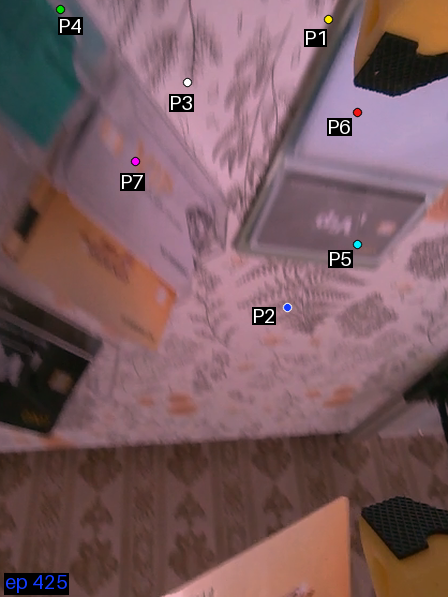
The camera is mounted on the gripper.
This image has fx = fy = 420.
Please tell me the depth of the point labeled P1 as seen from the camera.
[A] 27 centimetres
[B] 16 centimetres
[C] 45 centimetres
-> [B]
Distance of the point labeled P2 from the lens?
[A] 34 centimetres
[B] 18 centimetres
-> [A]
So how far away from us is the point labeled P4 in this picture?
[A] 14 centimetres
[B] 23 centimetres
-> [A]
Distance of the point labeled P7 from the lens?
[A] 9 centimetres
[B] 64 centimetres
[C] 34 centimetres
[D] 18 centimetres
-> [D]
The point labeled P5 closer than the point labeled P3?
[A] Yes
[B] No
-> [B]
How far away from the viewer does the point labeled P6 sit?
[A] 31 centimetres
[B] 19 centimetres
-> [B]
